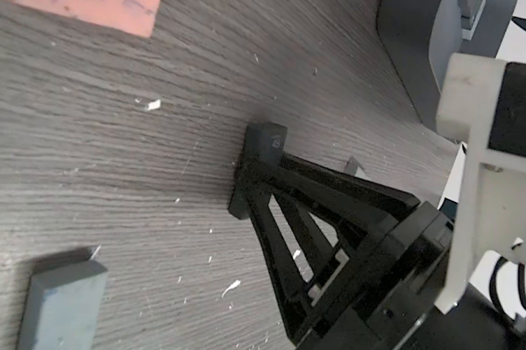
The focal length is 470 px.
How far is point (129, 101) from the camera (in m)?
0.164
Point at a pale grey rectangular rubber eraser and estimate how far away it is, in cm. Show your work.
Pixel: (65, 295)
Endpoints: (22, 321), (94, 335)
Apparent size = sqrt((94 - 22)^2 + (335 - 321)^2) = 73 px
Actual size: about 2.6 cm
Depth = focal length * actual size / apparent size = 470 * 2.6 / 73 = 16.7 cm
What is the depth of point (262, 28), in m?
0.216
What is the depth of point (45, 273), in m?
0.156
